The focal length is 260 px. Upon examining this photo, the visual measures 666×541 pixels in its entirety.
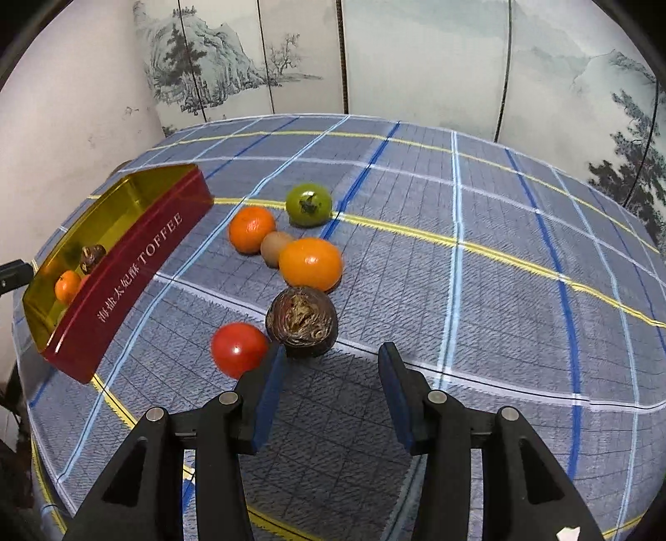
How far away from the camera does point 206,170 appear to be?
31.8 centimetres

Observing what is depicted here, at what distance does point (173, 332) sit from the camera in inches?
5.99

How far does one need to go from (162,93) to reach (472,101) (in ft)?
5.63

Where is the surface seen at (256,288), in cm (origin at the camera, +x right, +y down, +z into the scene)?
(-5.1, 0.4, 17.2)

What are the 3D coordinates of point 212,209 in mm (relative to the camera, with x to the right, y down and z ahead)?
(-127, -78, 245)

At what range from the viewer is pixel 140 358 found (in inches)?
5.47

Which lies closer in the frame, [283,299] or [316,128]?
[283,299]

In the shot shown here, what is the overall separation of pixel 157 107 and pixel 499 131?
1923mm

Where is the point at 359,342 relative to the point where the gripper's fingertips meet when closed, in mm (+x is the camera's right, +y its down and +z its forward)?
(15, -2, 13)

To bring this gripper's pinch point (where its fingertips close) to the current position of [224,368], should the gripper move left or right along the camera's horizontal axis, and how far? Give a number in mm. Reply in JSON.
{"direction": "left", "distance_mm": 55}

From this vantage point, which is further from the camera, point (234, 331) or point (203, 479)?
point (234, 331)

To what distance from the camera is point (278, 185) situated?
0.26m

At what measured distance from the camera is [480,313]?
0.480 ft

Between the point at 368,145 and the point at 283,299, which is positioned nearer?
the point at 283,299

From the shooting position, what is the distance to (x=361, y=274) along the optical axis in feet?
0.56

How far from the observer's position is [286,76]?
0.79 meters

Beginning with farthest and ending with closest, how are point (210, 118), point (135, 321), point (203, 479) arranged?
point (210, 118)
point (135, 321)
point (203, 479)

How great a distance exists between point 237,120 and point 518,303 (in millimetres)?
661

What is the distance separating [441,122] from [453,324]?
2.482 feet

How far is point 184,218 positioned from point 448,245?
9.38 inches

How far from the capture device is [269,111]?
99.9 cm

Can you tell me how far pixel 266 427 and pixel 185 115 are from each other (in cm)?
175.8

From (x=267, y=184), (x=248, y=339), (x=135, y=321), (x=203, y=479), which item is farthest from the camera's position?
(x=267, y=184)

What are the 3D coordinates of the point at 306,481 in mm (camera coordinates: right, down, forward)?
(-12, 95, 95)

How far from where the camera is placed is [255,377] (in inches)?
3.44

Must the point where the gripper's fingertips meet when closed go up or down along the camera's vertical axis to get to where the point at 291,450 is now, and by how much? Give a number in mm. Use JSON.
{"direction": "down", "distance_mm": 47}

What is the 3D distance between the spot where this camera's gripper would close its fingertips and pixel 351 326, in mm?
25
